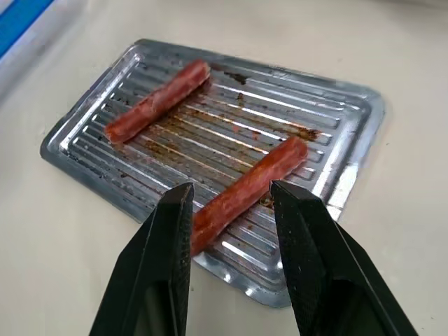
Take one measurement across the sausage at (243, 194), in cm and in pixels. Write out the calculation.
True size ≈ 1.6 cm
Endpoints: (234, 183), (252, 204)
Size in pixels = sqrt((252 - 234)^2 + (204 - 183)^2) = 28 px
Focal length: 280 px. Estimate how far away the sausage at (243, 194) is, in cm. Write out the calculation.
Distance from the camera = focal length * true size / size in pixels = 280 * 1.6 / 28 = 16.0 cm
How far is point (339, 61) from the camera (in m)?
0.19
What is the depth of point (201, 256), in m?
0.16
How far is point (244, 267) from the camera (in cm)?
15.4
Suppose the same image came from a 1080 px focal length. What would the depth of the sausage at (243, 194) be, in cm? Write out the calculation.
Distance from the camera = focal length * true size / size in pixels = 1080 * 1.6 / 28 = 61.7 cm
